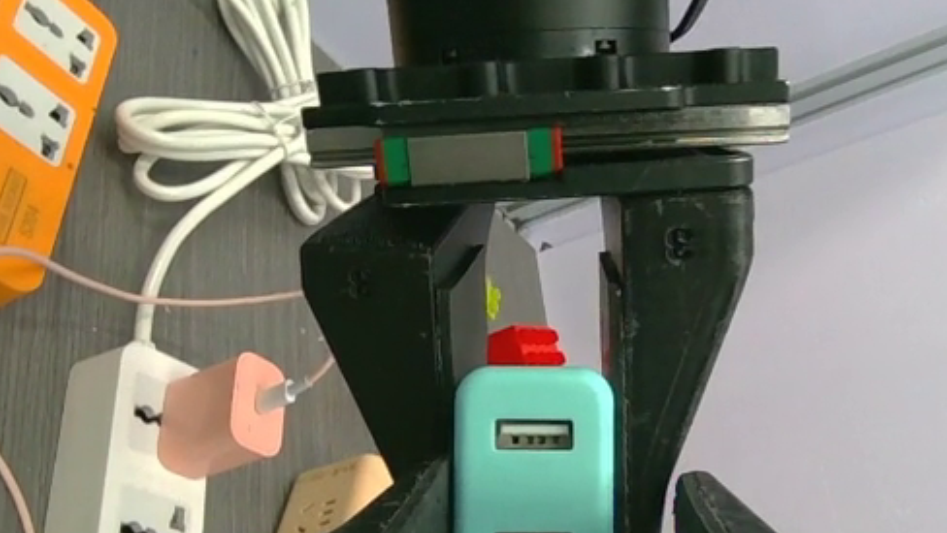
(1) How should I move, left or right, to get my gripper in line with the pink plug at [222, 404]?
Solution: Left
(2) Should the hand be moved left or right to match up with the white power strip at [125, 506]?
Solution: Left
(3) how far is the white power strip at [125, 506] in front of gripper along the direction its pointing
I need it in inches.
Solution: 3.3 in
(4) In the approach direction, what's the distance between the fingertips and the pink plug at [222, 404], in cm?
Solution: 12.3 cm
